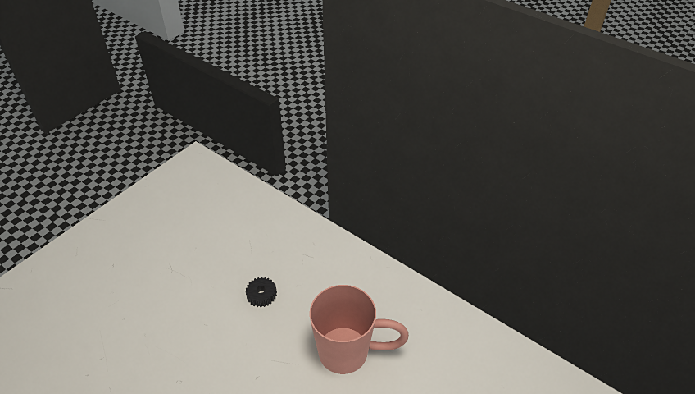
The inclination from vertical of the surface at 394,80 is 0 degrees.
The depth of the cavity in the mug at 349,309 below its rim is 0.083 m.
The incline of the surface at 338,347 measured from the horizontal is 85 degrees.
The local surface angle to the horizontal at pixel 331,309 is 85 degrees.
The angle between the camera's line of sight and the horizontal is 46 degrees.
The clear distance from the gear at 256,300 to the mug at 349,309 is 0.086 m.
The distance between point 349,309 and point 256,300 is 0.131 m.
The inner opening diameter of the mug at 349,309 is 0.073 m.
